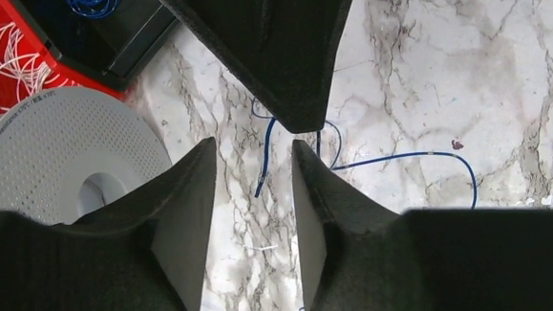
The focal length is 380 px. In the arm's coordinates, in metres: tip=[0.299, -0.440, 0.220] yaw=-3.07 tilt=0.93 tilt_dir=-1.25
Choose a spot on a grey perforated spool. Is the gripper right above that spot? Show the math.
Grey perforated spool: at (64, 136)
Spot straight below the gripper: (331, 124)
Offset right in the image ≈ -0.178 m
Offset up in the image ≈ -0.006 m
Image right, in the arm's axes = (cos(yaw), sin(yaw)) = (cos(-3.07), sin(-3.07)) = (-0.997, -0.072)
Image up, in the arm's axes = (-sin(yaw), cos(yaw)) = (0.072, -0.997)
Move = offset right × image right + offset up × image up = -0.178 × (-0.997, -0.072) + (-0.006) × (0.072, -0.997) = (0.177, 0.019) m
Target = tip + move = (0.299, -0.440) + (0.177, 0.019) = (0.476, -0.421) m
Distance to move = √(0.177² + 0.019²) = 0.178 m
Lined up (within 0.02 m)? 0.178 ≥ 0.02, so no
